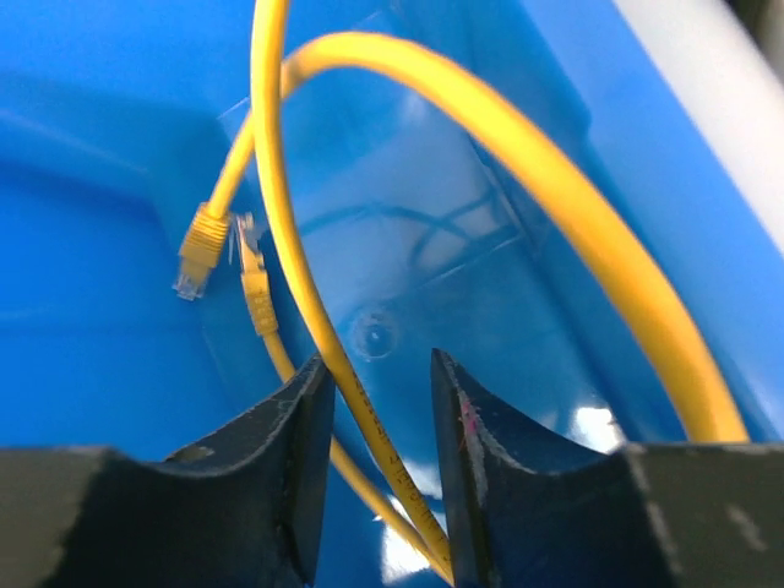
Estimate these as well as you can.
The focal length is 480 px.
Which side of the fingers is the yellow plug near (200, 250) on, and how far over? Report lengths in centimeters. Tell me briefly.

Measured left/right from the fingertips, the yellow plug near (200, 250) sits 6.8 centimetres to the left.

left or right of the jaws: the blue bin near (434, 254)
Tell me briefly.

The lateral correction needed for the blue bin near (434, 254) is to the right.

In the approach direction, what's the distance between the fingertips and the yellow plug near (200, 250)? Report lengths in centimeters. Tell me briefly.

The approach depth from the fingertips to the yellow plug near (200, 250) is about 4.7 centimetres.

What's the distance from my viewpoint to the blue bin near (434, 254)? Report lengths in centimeters. Tell me briefly.

The blue bin near (434, 254) lies at roughly 17.4 centimetres from the camera.

